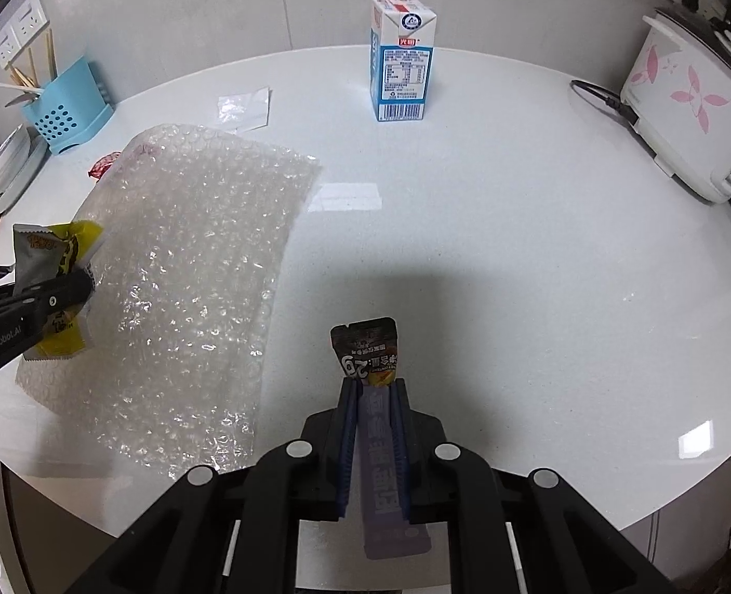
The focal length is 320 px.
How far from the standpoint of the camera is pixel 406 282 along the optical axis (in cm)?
19.0

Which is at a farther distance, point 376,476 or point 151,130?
point 151,130

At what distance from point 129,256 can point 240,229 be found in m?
0.103

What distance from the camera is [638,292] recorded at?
0.606 feet

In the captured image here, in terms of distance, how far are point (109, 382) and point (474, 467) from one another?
228 millimetres

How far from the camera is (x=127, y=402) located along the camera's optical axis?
16.0 centimetres

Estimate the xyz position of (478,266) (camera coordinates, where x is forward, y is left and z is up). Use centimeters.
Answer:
(19.4, -7.1, 1.9)

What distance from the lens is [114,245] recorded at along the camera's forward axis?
0.695 feet

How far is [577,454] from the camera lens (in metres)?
0.142

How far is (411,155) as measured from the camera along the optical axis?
237 millimetres

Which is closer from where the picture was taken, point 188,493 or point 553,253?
point 188,493

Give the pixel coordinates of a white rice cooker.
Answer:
(701, 118)

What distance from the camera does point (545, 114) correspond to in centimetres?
27.5

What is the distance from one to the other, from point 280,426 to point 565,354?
17.3 centimetres

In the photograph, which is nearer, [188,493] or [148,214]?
[188,493]

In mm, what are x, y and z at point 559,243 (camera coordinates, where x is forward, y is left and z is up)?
(202, -141, 40)

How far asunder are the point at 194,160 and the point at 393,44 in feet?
0.652

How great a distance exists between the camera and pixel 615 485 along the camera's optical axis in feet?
0.427
